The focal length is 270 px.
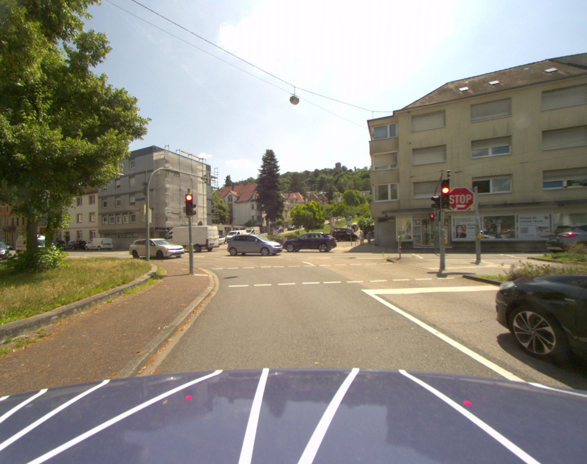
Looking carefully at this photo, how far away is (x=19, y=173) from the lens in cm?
779

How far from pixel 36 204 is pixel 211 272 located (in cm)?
650

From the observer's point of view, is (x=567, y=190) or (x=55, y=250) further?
(x=567, y=190)

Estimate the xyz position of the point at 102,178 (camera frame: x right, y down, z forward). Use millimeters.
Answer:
(-6949, -1928, 8980)

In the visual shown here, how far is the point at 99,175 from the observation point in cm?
892

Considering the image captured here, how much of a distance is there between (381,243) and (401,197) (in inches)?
209

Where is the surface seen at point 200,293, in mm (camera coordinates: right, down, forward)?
(-2636, 1728, 7195)

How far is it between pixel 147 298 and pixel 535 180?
27.4 meters

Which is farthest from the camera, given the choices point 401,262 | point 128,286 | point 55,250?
point 401,262

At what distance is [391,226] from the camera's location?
2784 centimetres

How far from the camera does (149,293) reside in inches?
270

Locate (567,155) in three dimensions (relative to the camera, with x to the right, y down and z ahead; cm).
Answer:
(1959, -546, 2151)

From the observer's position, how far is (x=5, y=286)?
6881 millimetres

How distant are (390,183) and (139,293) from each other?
23985mm

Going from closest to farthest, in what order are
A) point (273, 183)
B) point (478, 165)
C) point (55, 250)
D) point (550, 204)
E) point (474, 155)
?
point (55, 250) < point (550, 204) < point (478, 165) < point (474, 155) < point (273, 183)

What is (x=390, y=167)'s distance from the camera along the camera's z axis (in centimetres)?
2613

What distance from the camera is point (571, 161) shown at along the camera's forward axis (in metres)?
21.4

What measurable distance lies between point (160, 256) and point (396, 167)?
21942 mm

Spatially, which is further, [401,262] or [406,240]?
[406,240]

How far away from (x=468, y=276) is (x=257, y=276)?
7318mm

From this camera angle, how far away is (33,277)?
802cm

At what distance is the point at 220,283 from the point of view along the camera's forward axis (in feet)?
29.3
